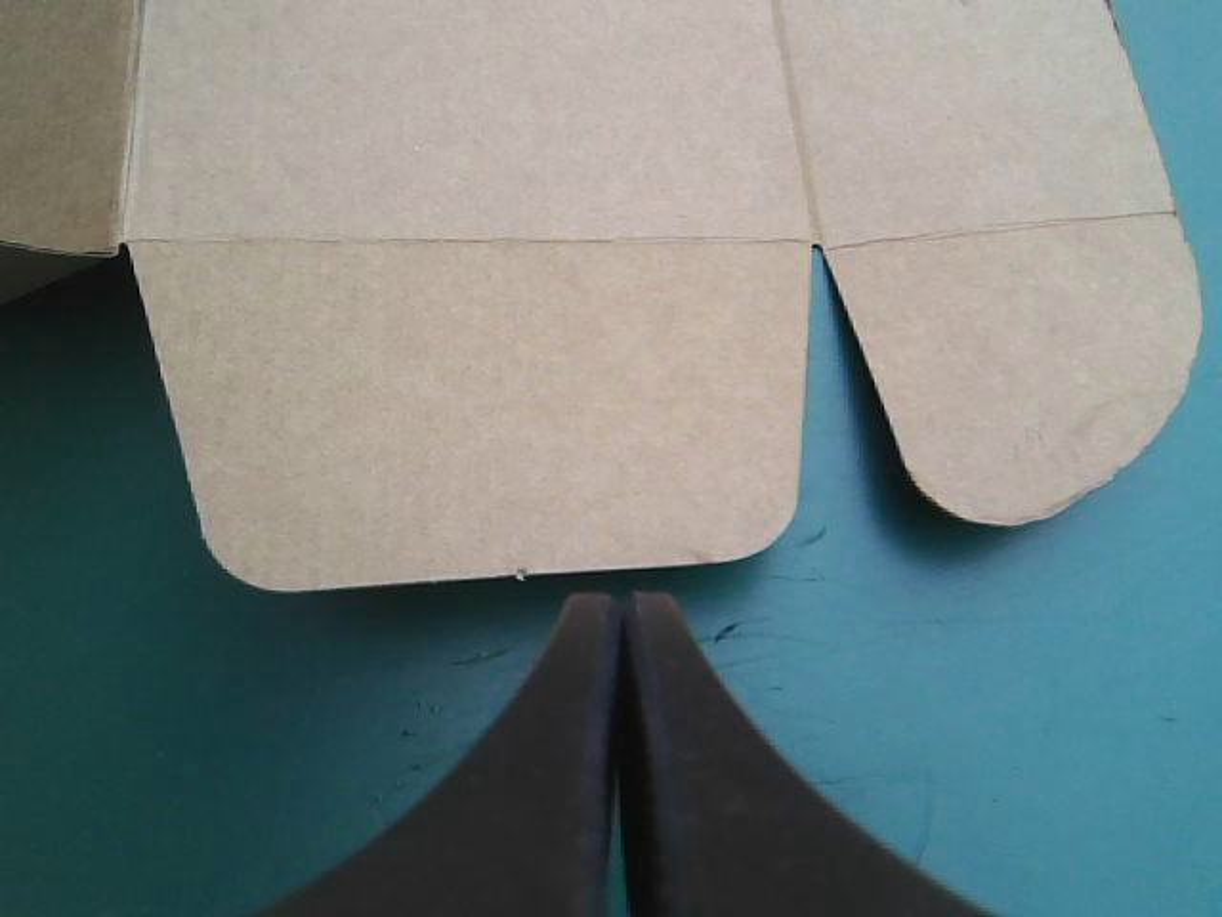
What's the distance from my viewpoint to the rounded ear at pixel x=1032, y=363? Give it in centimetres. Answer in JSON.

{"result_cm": 25.1}

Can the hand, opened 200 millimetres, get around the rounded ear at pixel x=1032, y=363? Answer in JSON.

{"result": true}

